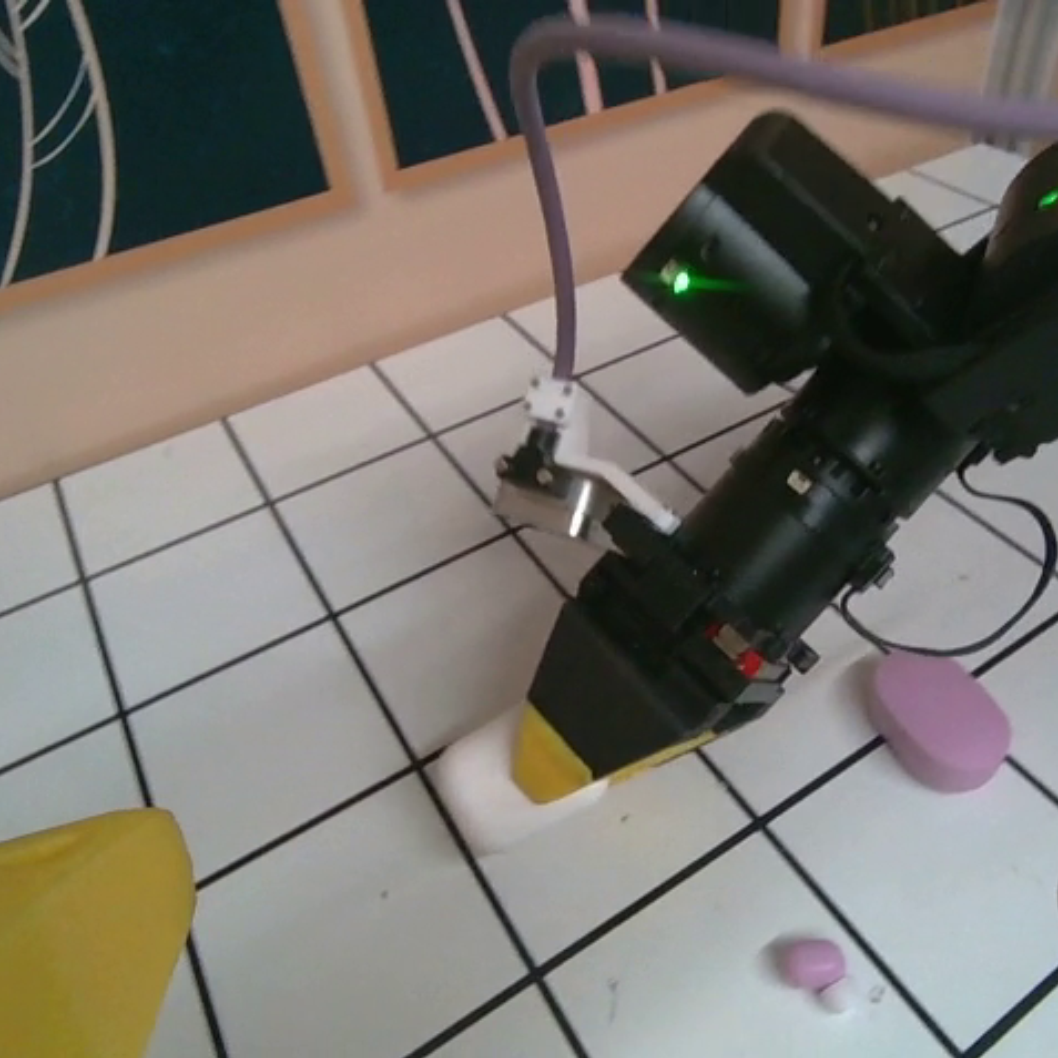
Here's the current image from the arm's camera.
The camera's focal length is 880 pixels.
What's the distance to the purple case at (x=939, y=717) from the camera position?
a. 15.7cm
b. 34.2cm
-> b
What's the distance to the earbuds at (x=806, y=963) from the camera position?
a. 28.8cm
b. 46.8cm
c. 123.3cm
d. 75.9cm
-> a
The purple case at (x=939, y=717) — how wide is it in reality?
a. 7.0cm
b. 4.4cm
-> b
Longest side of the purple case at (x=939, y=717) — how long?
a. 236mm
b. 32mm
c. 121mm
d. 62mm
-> d
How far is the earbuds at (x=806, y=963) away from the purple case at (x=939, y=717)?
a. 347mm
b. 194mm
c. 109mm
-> c
